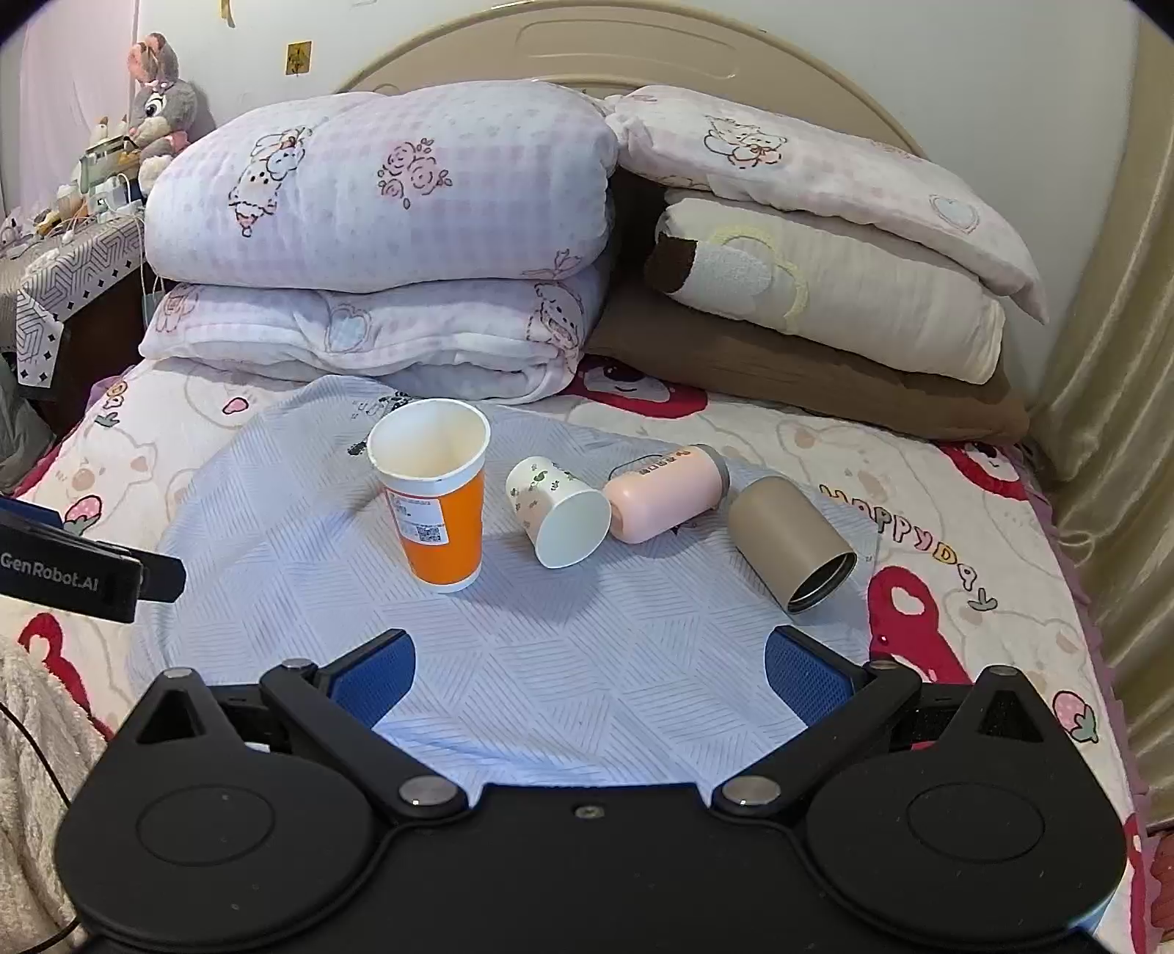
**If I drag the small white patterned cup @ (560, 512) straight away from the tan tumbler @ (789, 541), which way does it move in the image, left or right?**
Left.

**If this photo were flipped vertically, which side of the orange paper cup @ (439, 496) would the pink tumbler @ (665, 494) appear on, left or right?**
Right.

